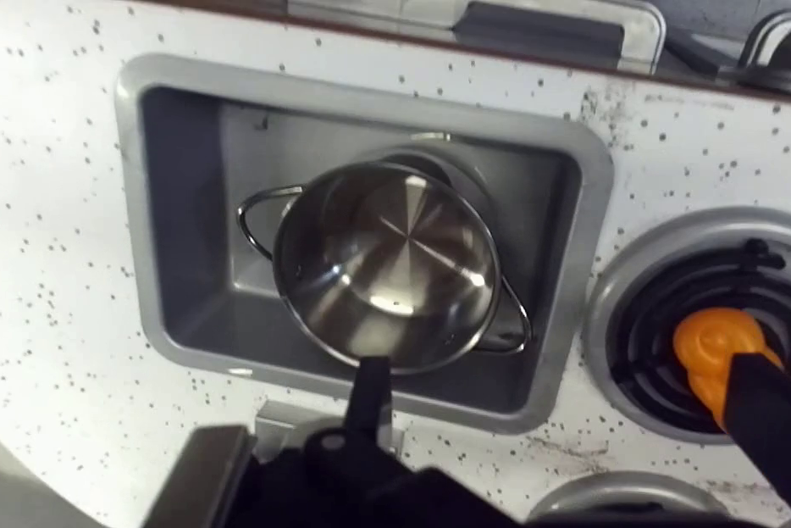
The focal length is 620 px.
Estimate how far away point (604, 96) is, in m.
0.28
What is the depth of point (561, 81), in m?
0.28
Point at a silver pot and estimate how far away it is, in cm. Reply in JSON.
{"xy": [385, 261], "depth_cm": 39.3}
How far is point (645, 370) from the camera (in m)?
0.32
